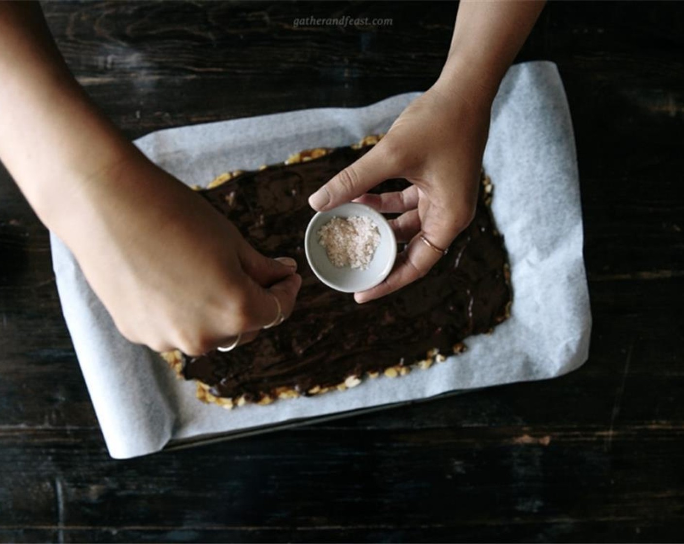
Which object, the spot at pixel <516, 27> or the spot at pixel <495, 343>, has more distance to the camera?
spot at pixel <495, 343>
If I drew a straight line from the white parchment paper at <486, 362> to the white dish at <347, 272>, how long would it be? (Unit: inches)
5.9
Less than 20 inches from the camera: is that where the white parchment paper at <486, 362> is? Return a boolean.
false
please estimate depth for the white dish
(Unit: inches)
22.9
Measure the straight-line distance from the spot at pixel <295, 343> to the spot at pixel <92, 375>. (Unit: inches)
6.0
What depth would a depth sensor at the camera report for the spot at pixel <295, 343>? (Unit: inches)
25.7
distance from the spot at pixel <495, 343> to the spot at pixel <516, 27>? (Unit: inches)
9.6
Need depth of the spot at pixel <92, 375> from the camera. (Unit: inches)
25.1
